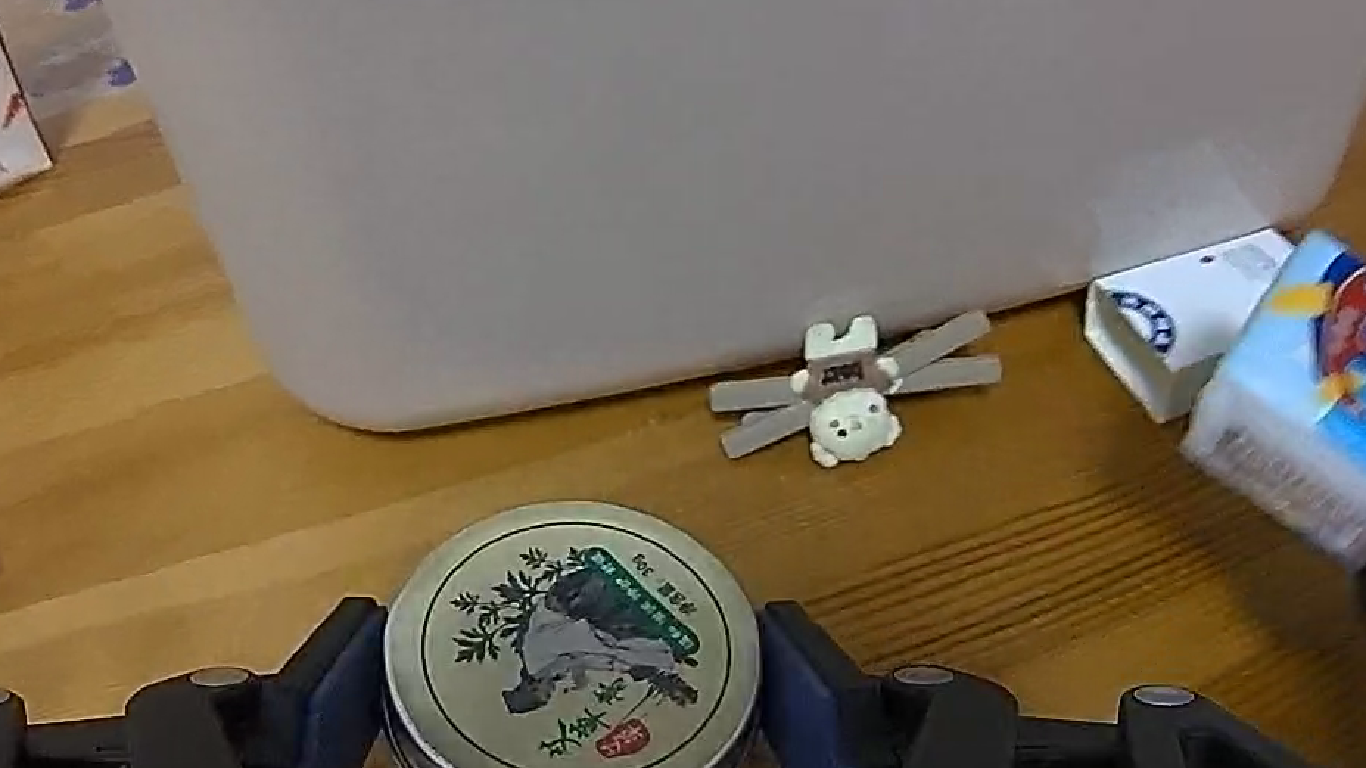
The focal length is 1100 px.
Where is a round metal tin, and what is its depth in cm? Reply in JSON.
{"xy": [572, 658], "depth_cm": 13.4}
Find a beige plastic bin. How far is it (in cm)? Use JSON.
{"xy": [588, 33], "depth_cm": 15.5}
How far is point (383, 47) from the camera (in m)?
0.15
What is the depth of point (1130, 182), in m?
0.20
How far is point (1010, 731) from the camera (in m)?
0.09
